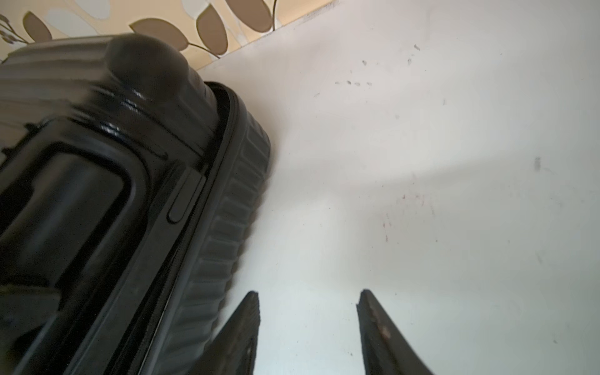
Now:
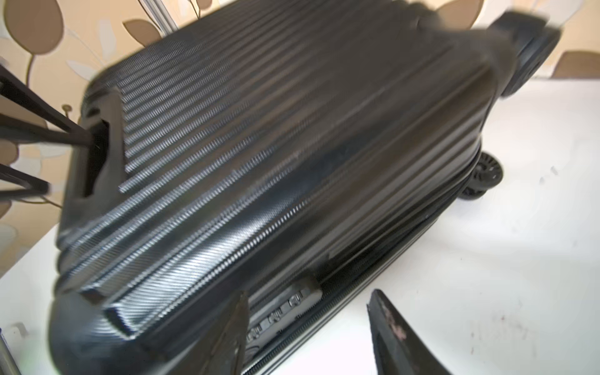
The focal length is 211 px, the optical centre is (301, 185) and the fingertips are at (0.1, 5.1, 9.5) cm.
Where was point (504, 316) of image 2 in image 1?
[404, 195]
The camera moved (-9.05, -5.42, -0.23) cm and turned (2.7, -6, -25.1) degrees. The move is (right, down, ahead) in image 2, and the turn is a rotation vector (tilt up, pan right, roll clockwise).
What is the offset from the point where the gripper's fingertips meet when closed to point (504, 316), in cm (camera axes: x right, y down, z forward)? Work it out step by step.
Same point in image 1: (404, 195)
Lens distortion: small
Corrected for the turn = (404, 195) rotated by (-2.7, 6, 25.1) degrees = (416, 256)
Disparity in x = 416 − 504 = -88 px
Pixels from centre = 416 − 301 = 115 px
Depth = (focal length × move right − pixels from centre × move ahead) ÷ disparity = (211 × (-9.05) − 115 × (-0.23)) ÷ (-88) = (-1909.55 − (-26.45)) ÷ (-88) = -1883.1 ÷ (-88) = 21.4 cm
Right of the camera ≈ 20.7 cm
Down from the camera ≈ 12.5 cm
From the fingertips = (right, down, depth) − fingertips = (20.7, 12.5, 21.4) − (0.1, 5.1, 9.5) = (20.6, 7.4, 11.9) cm
Between the fingers? no
